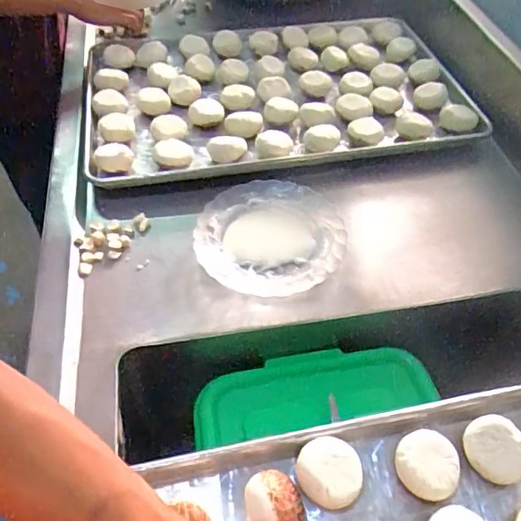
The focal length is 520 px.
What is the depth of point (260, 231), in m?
0.645
